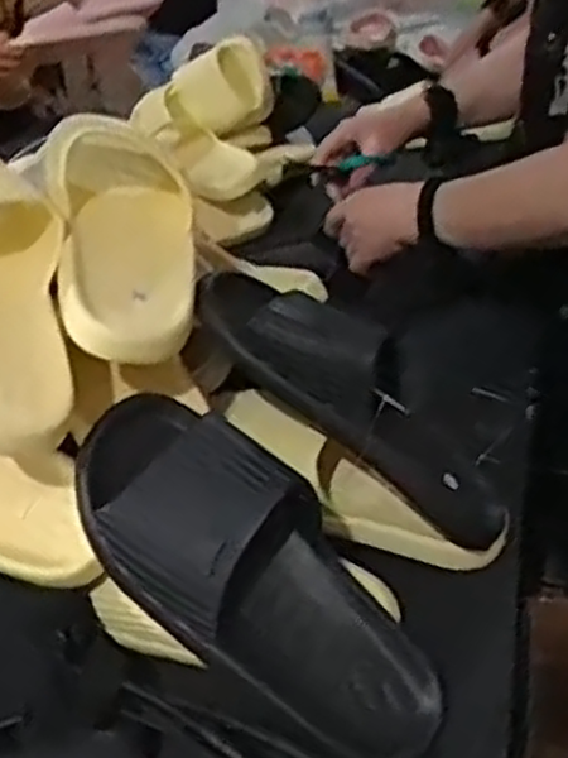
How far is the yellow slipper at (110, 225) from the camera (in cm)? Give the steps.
Edges: (111, 117), (137, 365)
Physical size across the line of sight ~ 16.9 cm
Apparent size = sqrt((137 - 111)**2 + (365 - 117)**2) = 249 px
Focal length ~ 950 px
Distance from the camera = focal length * physical size / apparent size = 950 * 16.9 / 249 = 64.5 cm
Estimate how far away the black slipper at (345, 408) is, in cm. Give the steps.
Edges: (200, 281), (506, 522)
Physical size across the line of sight ~ 27.2 cm
Apparent size = sqrt((506 - 200)**2 + (522 - 281)**2) = 390 px
Distance from the camera = focal length * physical size / apparent size = 950 * 27.2 / 390 = 66.3 cm
